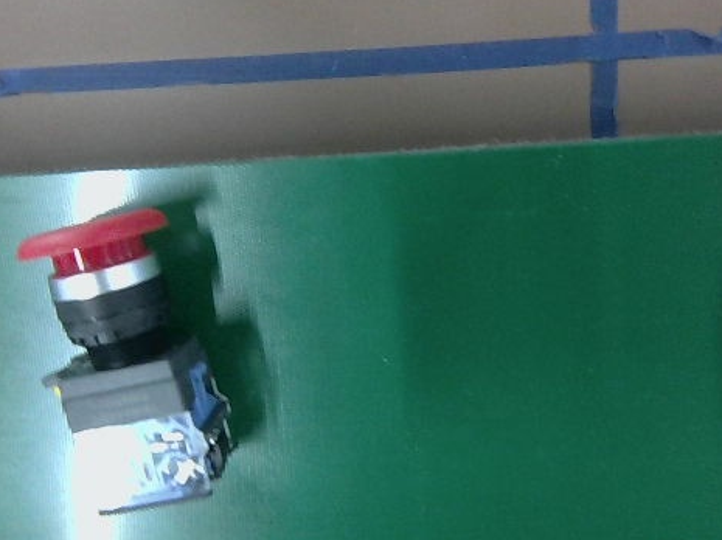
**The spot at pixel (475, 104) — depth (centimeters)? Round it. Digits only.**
28

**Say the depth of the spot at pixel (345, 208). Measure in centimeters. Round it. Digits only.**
21

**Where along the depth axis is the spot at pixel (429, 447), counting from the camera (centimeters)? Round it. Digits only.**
21

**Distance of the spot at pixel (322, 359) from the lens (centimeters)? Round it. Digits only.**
21

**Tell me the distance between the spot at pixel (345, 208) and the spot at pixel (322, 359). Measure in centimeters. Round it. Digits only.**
4

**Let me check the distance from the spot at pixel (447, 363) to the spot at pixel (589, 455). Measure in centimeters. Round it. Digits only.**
5

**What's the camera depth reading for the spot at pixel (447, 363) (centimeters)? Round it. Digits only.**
21

